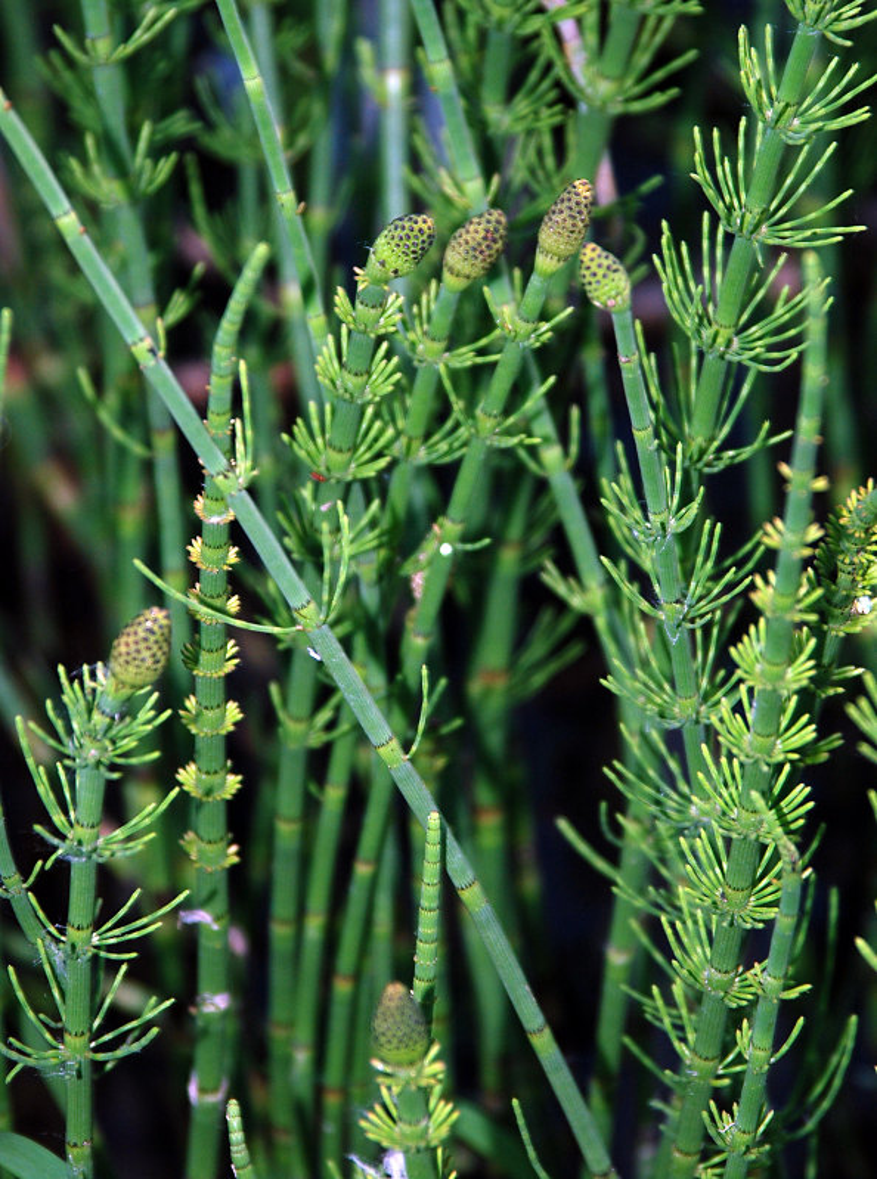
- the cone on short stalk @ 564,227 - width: 8mm
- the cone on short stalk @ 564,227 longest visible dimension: 19mm
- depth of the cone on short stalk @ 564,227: 354mm
